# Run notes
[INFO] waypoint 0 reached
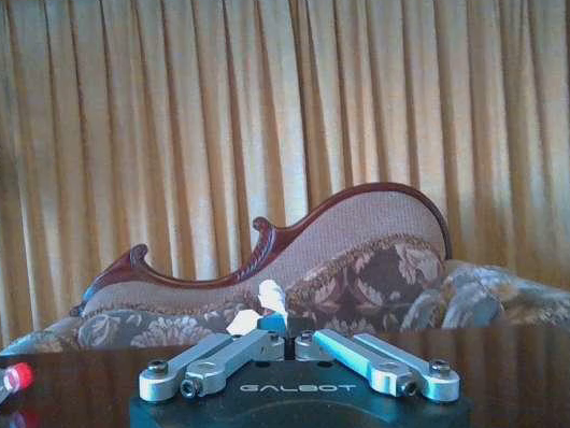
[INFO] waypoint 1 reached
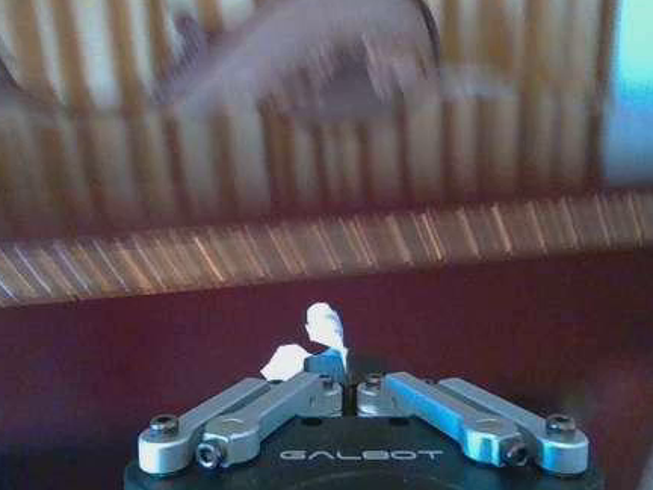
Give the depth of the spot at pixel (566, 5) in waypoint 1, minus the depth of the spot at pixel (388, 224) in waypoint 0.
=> 0.60 m
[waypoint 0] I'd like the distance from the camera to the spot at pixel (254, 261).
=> roughly 1.87 m
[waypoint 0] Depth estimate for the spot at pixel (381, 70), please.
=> roughly 2.44 m
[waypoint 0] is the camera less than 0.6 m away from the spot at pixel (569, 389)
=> yes
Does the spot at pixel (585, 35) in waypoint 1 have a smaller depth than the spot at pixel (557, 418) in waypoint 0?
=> no
